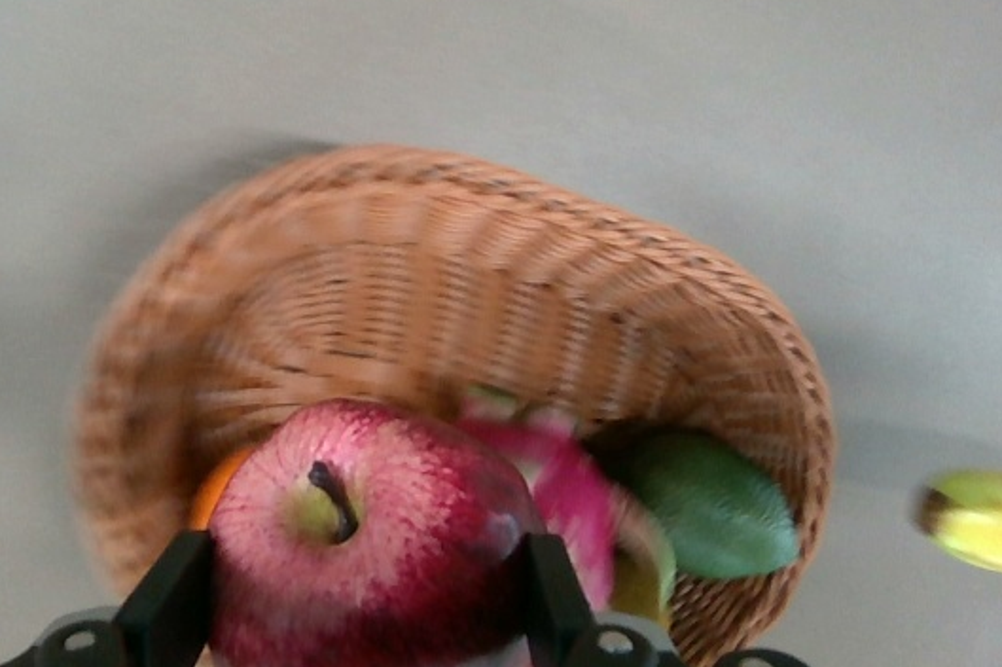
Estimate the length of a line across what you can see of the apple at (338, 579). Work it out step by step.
Actual size ≈ 6.0 cm
Endpoints: (214, 579), (523, 579)
Size in the image = 523 − 214 = 309 px
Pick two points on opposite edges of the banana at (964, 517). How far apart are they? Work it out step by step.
Actual size ≈ 5.2 cm
Endpoints: (964, 470), (964, 559)
Size in the image = 559 − 470 = 89 px
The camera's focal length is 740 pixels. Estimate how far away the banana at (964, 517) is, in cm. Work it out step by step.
Distance = focal length × actual size ÷ size in the image = 740 × 5.2 ÷ 89 = 43.2 cm
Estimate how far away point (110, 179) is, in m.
0.313
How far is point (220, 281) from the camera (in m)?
0.284
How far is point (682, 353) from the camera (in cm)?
36.3
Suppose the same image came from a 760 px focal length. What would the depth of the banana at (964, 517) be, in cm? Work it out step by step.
Distance = focal length × actual size ÷ size in the image = 760 × 5.2 ÷ 89 = 44.4 cm
